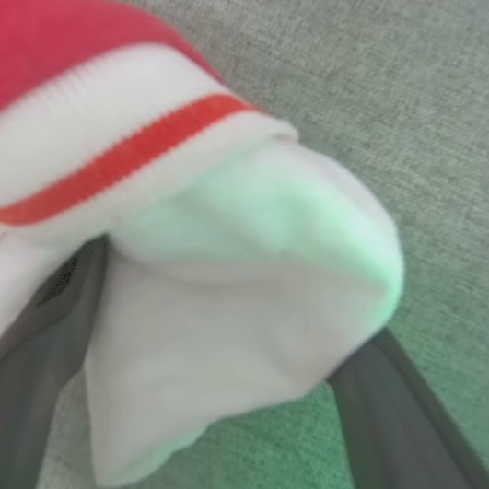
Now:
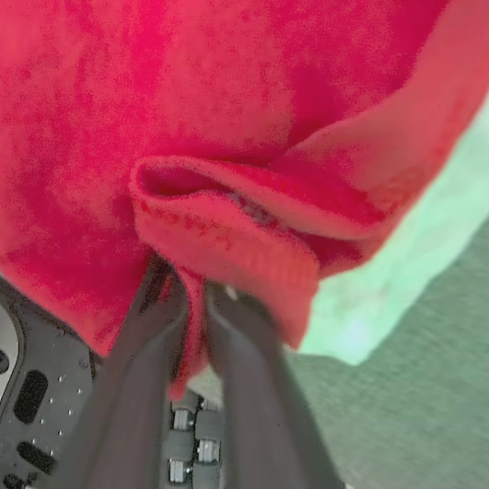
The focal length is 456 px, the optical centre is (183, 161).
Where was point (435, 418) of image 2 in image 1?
out of view
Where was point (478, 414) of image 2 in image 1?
out of view
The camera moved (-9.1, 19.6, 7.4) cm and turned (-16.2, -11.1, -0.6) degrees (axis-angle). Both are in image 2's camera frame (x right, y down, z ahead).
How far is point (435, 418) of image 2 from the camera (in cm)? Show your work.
Same point in image 1: out of view, so can't triangulate
Depth ≈ 11.2 cm
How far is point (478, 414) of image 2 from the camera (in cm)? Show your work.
Same point in image 1: out of view, so can't triangulate
Depth ≈ 10.8 cm
